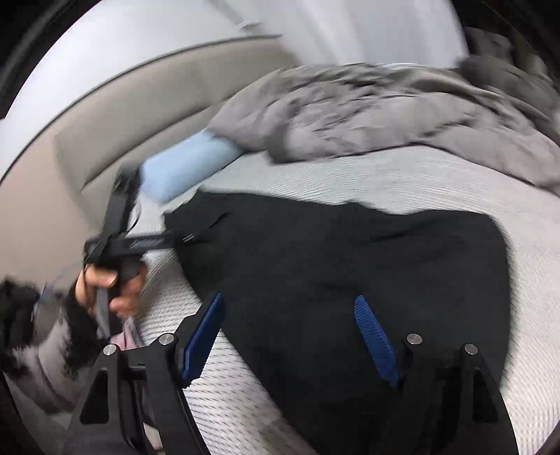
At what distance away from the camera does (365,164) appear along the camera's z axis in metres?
0.48

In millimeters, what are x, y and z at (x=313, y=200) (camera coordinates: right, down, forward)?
(49, -80, 442)

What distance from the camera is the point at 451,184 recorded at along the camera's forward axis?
0.33 m

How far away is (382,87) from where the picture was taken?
0.54 metres

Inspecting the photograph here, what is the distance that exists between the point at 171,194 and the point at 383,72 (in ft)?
2.75

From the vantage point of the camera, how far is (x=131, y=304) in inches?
7.82

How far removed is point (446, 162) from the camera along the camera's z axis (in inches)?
15.27

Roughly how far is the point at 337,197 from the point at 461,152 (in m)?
0.36

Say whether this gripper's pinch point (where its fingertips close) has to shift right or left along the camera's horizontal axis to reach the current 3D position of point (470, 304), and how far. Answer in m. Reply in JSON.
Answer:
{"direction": "right", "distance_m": 0.170}

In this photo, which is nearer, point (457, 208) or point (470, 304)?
point (470, 304)

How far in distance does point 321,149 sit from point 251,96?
14.29 inches

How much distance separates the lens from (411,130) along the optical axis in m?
0.46

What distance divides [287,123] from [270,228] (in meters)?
0.43

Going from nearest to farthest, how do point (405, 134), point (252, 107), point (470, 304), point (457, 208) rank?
point (470, 304)
point (457, 208)
point (405, 134)
point (252, 107)

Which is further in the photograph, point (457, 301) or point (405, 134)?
point (405, 134)

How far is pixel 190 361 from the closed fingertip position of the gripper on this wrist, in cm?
7.5

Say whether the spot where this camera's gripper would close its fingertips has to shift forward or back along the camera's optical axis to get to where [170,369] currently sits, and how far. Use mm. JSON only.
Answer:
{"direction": "back", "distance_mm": 72}

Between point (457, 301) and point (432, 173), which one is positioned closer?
point (457, 301)

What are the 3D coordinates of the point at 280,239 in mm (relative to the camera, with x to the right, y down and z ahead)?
(-13, 1, 297)

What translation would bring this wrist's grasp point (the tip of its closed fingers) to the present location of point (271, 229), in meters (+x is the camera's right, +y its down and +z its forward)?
(-0.028, -0.050, 0.191)

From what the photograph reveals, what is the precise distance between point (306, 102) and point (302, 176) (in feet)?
1.03

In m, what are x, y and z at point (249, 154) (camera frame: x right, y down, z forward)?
(-0.151, -0.310, 0.751)

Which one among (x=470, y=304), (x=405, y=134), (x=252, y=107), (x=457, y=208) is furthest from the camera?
(x=252, y=107)

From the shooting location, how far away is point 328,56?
1.15m

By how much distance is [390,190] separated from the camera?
0.39m

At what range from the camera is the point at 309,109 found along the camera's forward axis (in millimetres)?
596

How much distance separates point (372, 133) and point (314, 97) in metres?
0.27
